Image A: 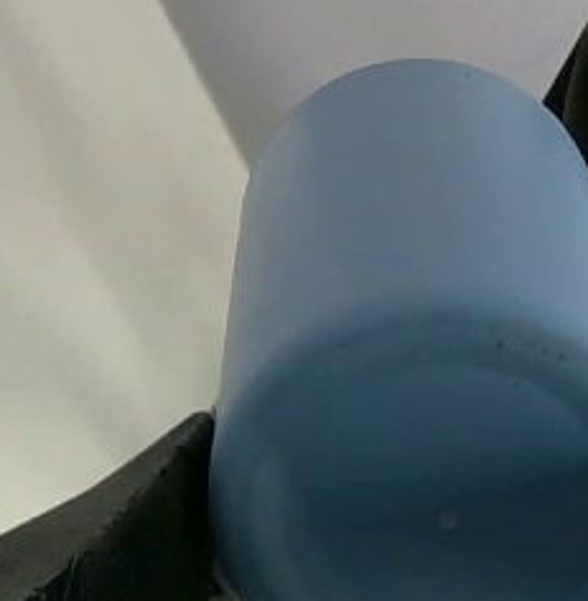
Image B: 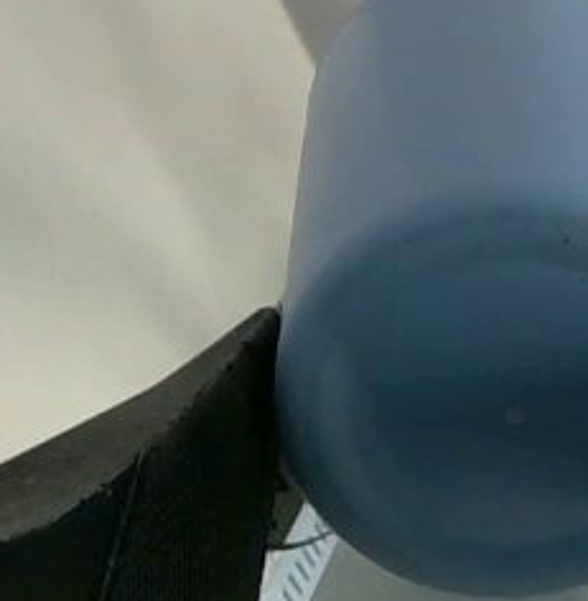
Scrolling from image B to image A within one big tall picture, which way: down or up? up
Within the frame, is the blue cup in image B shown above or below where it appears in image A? above
